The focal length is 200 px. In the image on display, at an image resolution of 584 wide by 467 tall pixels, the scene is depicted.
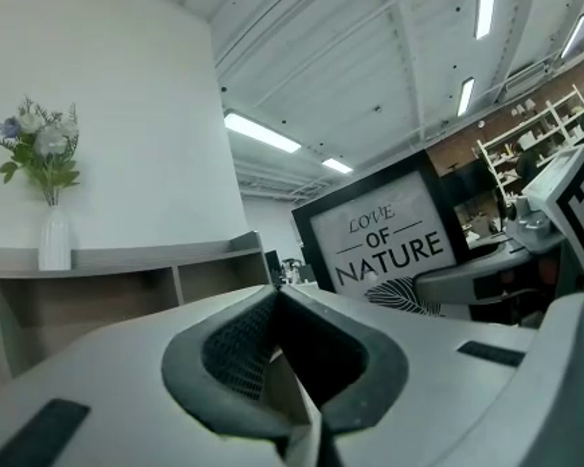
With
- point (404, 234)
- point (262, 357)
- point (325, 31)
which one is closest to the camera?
point (262, 357)

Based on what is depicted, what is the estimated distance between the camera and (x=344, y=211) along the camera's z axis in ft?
0.731

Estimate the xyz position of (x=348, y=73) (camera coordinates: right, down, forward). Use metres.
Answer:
(0.819, -2.126, 2.167)

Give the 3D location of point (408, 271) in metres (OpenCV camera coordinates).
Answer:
(0.120, 0.043, 0.200)

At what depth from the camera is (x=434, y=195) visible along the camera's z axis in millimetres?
182

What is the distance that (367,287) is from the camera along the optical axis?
0.219 meters

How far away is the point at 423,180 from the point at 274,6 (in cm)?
207.9

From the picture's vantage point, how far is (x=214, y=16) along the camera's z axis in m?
0.990

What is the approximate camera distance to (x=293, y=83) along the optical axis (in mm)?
2116

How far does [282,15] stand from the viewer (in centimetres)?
117.1

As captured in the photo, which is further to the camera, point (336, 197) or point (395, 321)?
point (336, 197)

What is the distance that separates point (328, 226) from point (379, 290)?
0.089m

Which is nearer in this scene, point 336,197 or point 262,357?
point 262,357

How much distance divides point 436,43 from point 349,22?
169.3cm

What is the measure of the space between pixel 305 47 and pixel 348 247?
2.426m

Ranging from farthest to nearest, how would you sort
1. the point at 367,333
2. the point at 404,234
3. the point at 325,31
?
the point at 325,31 > the point at 404,234 > the point at 367,333

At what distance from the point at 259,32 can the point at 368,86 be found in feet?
6.553

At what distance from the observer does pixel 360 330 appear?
7.6cm

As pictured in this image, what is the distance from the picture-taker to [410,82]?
262.6cm

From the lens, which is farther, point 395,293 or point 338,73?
point 338,73

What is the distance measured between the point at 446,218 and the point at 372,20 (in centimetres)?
266.9

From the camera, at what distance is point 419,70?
2.358m

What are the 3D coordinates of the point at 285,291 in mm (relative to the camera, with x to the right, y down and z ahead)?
(-3, 31, 107)
